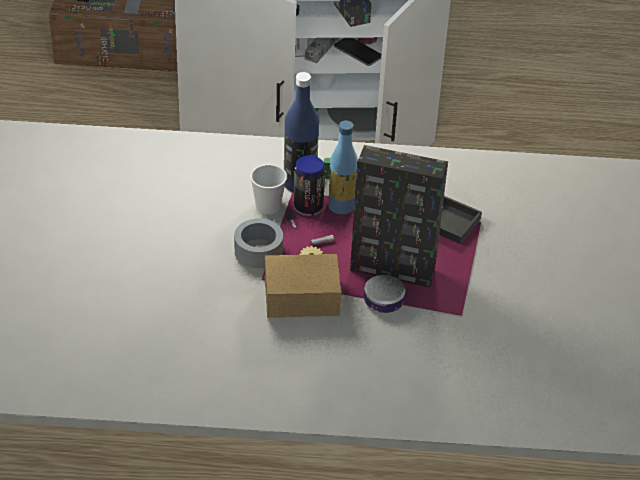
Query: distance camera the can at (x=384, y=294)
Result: Around 10 ft
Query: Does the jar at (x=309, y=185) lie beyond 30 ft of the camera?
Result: Nope
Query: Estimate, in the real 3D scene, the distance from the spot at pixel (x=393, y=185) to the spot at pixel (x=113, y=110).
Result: Around 7 ft
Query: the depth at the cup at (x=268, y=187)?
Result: Around 11 ft
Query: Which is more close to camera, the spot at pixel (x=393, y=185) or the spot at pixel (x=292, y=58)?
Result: The spot at pixel (x=393, y=185)
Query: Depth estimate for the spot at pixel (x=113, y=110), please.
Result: Around 16 ft
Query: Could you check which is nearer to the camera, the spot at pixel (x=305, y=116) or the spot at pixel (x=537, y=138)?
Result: The spot at pixel (x=305, y=116)
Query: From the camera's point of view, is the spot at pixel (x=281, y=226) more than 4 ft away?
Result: Yep
